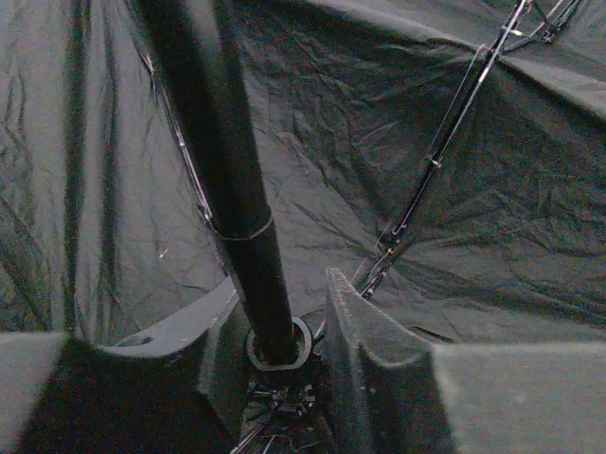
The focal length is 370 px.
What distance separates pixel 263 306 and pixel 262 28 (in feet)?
1.109

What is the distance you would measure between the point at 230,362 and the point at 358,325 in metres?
0.037

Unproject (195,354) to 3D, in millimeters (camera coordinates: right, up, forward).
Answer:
(-21, -23, 70)

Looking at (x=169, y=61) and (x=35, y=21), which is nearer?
(x=169, y=61)

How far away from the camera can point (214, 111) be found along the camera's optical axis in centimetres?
5.2

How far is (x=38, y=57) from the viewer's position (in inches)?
14.59

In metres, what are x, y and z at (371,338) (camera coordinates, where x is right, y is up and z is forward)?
(0.014, -0.022, 0.078)

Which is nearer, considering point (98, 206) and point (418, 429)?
point (418, 429)

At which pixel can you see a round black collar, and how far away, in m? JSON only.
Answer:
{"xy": [279, 345], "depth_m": 0.104}

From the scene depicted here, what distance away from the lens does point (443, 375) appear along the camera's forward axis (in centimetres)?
3.2

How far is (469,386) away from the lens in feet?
0.099

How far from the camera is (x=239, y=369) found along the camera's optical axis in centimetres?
11.1

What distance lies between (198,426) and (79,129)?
38.8cm

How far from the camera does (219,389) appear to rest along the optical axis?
0.286ft

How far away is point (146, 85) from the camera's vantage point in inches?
14.54

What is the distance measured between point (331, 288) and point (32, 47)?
43.0cm

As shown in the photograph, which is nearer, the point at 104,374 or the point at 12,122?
the point at 104,374

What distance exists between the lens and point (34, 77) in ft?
1.221
